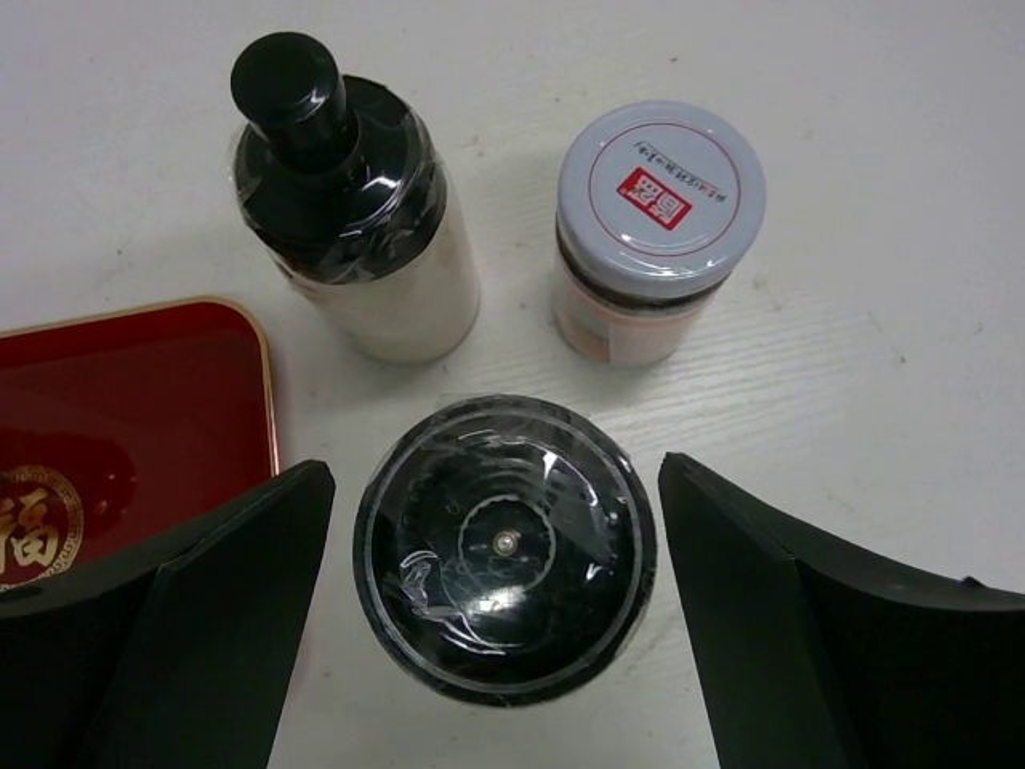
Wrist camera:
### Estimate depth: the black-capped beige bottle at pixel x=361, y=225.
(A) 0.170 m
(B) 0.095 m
(A) 0.170 m

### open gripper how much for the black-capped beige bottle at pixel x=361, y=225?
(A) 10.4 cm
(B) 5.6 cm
(B) 5.6 cm

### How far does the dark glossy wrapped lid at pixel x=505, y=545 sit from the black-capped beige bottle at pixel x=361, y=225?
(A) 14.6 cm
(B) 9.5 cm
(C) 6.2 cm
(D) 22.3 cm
(B) 9.5 cm

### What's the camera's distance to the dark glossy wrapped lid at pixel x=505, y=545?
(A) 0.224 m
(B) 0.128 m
(B) 0.128 m

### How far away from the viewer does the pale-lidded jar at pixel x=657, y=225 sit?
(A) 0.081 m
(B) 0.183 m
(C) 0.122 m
(B) 0.183 m

